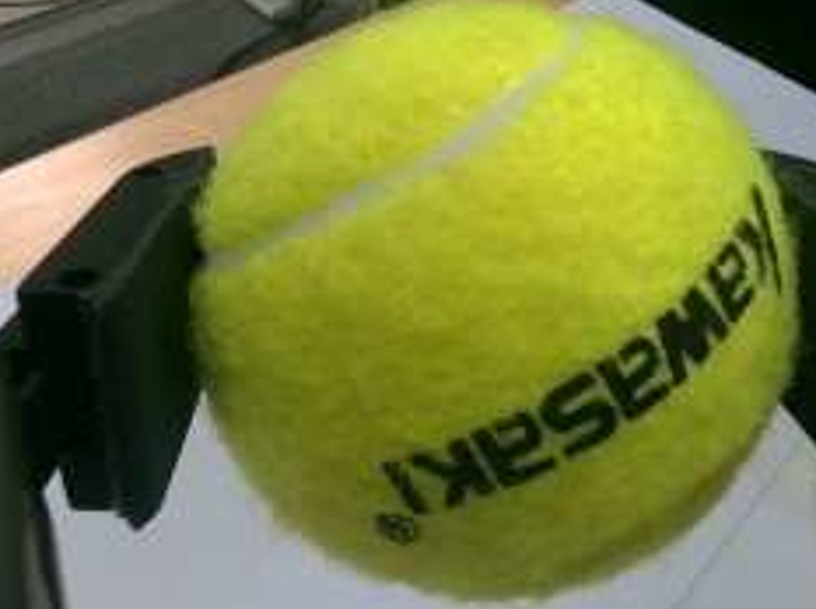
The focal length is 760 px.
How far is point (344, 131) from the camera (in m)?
0.080
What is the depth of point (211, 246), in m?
0.092
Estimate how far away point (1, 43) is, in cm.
163.2
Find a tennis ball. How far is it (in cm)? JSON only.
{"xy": [495, 309], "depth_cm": 7.3}
